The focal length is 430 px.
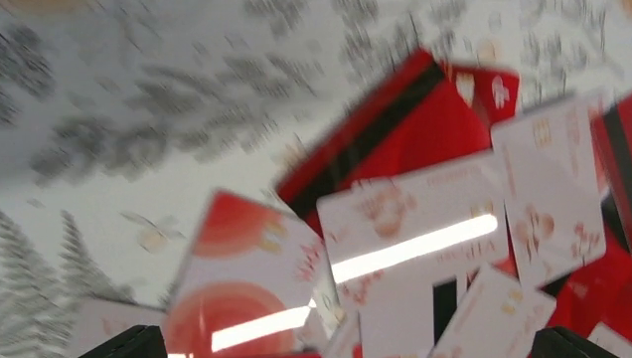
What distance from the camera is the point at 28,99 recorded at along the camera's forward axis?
151 millimetres

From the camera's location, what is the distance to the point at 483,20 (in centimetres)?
18.3

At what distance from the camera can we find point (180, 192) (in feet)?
0.548

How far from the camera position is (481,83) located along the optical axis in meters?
0.185

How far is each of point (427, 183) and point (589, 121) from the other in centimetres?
9.3

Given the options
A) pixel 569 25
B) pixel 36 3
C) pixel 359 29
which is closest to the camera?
pixel 36 3

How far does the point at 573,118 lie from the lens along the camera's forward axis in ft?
0.647

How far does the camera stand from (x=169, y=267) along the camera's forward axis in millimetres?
171

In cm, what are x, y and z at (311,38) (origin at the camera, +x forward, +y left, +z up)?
(16.9, 0.1, 5.4)

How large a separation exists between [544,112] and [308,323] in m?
0.143

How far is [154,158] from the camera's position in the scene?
163 mm

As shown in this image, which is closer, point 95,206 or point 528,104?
point 95,206

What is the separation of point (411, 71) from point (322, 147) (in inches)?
1.92

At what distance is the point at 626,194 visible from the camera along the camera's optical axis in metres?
0.215

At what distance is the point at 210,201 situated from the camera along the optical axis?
170 millimetres

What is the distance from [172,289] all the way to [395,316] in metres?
0.098

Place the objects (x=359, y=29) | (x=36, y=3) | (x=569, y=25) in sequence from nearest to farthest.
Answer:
(x=36, y=3)
(x=359, y=29)
(x=569, y=25)

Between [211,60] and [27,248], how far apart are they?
94 mm

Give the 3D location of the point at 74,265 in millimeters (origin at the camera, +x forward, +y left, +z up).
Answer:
(163, 89, -32)

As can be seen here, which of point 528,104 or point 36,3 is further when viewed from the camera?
point 528,104

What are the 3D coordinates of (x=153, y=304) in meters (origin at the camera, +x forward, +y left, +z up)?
(0.172, 0.064, -0.050)

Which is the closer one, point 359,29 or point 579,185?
point 359,29
